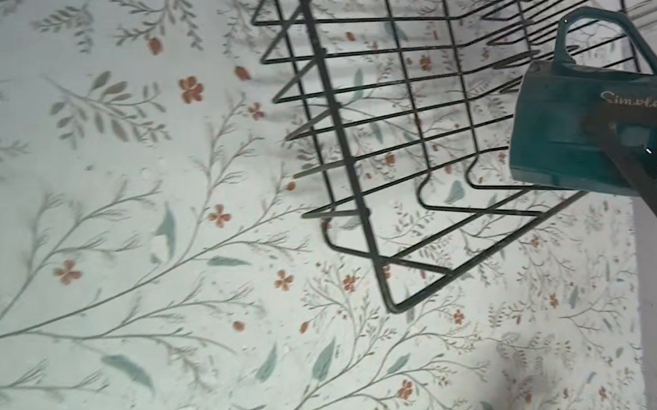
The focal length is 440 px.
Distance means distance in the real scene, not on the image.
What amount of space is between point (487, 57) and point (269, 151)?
12.05 inches

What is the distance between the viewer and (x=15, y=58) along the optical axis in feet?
0.833

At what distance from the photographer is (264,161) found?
1.071 ft

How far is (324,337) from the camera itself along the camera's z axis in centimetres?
33.7

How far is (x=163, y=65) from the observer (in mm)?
295

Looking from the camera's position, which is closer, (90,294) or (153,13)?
(90,294)

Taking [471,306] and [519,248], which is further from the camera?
[519,248]

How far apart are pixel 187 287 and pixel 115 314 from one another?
40 millimetres

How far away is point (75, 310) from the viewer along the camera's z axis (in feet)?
0.841

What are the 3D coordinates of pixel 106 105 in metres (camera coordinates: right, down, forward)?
(-0.127, -0.054, 0.275)

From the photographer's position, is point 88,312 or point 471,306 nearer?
point 88,312

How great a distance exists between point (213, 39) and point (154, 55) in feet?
0.138

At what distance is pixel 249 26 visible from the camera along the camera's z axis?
1.086ft

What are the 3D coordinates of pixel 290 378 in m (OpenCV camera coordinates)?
(-0.025, 0.114, 0.320)

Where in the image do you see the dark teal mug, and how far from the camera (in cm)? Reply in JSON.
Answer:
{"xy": [558, 135], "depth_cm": 28.9}

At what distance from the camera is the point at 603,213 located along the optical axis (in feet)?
2.035

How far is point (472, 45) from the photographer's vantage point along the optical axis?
47.9 cm

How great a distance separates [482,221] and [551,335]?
6.91 inches
